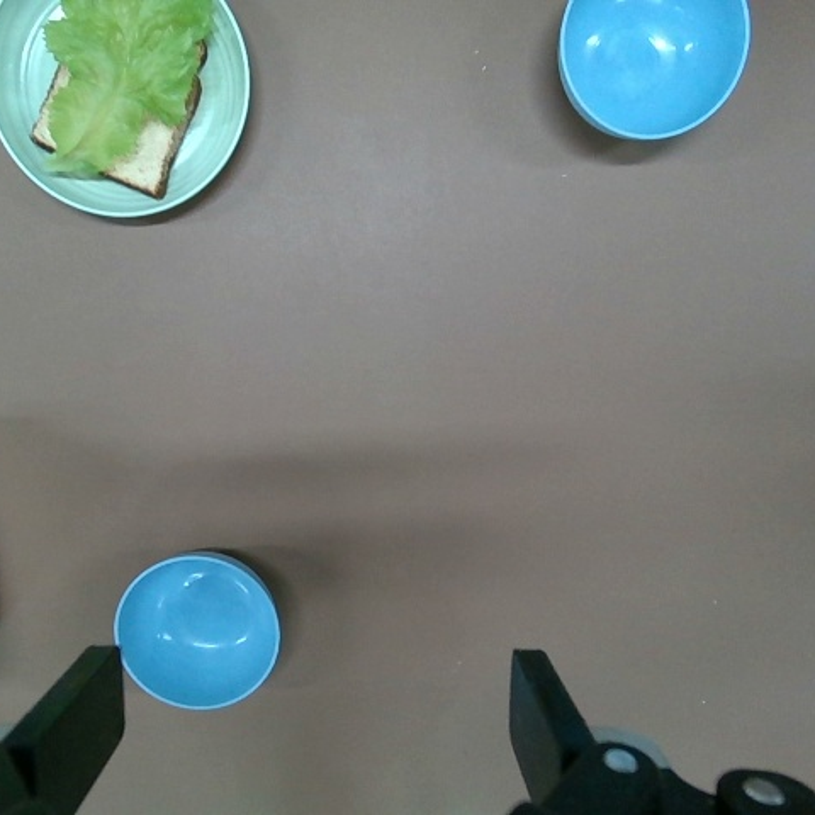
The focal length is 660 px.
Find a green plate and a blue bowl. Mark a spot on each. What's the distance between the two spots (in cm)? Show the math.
Green plate: at (19, 63), depth ~ 49.7 cm
Blue bowl: at (649, 67), depth ~ 50.4 cm
Offset in the image plane ~ 48.3 cm
Depth offset = 50.4 - 49.7 = 0.7 cm
Total distance = sqrt(offset in the image plane**2 + depth offset**2) = sqrt(48.3**2 + 0.7**2) = 48.3 cm
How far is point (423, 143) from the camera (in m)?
0.52
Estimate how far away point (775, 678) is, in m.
0.61
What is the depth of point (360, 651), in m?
0.60
